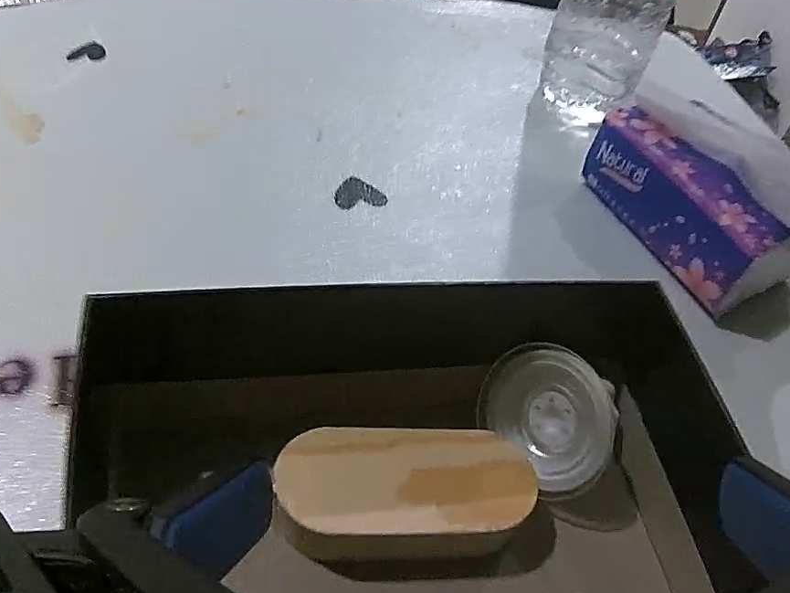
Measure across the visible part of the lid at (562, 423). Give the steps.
Real size ≈ 5.4 cm
Endpoints: (502, 356), (603, 470)
Size in pixels = √((603 - 502)² + (470 - 356)²) = 152 px
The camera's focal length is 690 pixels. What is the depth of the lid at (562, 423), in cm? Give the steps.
Distance = focal length · real size / size in pixels = 690 · 5.4 / 152 = 24.5 cm
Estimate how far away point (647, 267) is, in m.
0.36
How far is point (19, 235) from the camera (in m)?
0.26
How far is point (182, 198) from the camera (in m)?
0.30
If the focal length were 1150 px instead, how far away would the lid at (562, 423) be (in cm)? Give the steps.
Distance = focal length · real size / size in pixels = 1150 · 5.4 / 152 = 40.9 cm
